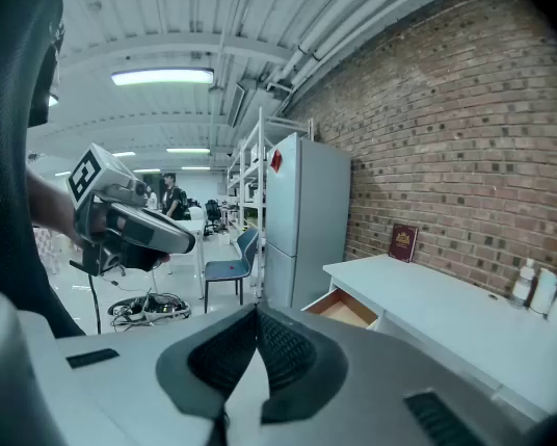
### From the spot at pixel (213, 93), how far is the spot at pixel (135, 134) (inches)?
roughly 117.7 inches

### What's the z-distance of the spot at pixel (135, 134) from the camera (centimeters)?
Its depth is about 266.2 centimeters.

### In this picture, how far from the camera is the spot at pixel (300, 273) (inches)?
It's 45.0 inches away.

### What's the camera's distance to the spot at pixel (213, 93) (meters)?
About 1.546 meters.

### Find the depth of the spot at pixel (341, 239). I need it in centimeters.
About 127.3 centimeters from the camera.

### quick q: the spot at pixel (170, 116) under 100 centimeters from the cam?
no

